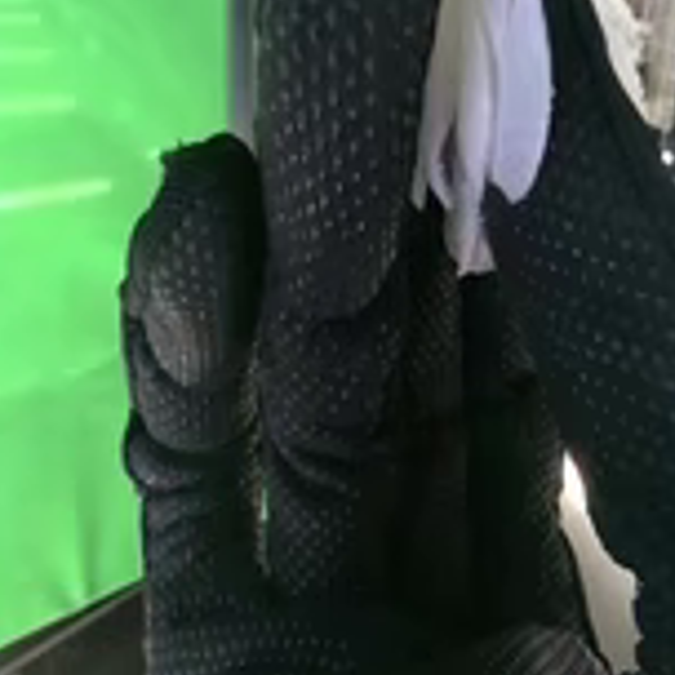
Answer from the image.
**How far away from the viewer does point [91, 424] sit? No need to be exact. Write numbers in words.**
One thousand one hundred fifteen millimetres

**How far away from the viewer does point [91, 401] sit? No need to be exact. Write numbers in words.**
One thousand one hundred three millimetres

**How far away from the viewer does point [46, 397] sit? No need to be exact. Write numbers in words.**
One thousand fifty-nine millimetres

**How far away from the viewer does point [157, 59] sit? No need to be exact. Write numbers in words.**
One thousand eight millimetres

**How far away from the viewer does point [51, 375] sit? No need to be exact. Write numbers in words.**
One thousand fifty-three millimetres

**How far away from the viewer does point [24, 432] sit? No need to be exact. Write numbers in words.**
One thousand fifty-five millimetres

**What's the distance to point [55, 117] from the camera position? No need to be exact. Write numbers in words.**
Nine hundred forty-six millimetres

**Taking depth into account, what's the distance between point [91, 424] and point [91, 401]? No need to be exact. Write numbers in words.**
Thirty millimetres

